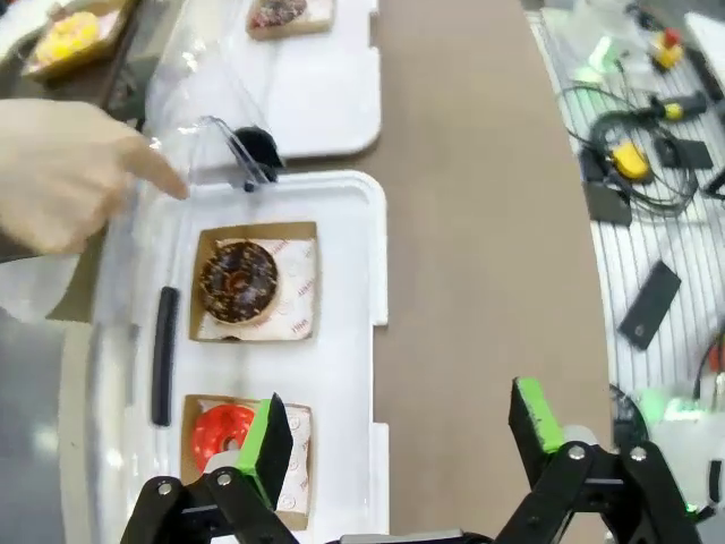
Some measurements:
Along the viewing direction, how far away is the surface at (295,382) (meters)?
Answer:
approx. 0.421 meters
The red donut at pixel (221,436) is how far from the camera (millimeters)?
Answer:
approx. 381 millimeters
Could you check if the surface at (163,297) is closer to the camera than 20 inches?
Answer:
yes
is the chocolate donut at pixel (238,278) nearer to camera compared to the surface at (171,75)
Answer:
no
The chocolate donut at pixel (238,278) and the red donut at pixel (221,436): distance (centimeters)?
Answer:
approx. 16.9 centimeters
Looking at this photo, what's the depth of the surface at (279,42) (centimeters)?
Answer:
approx. 57.4 centimeters
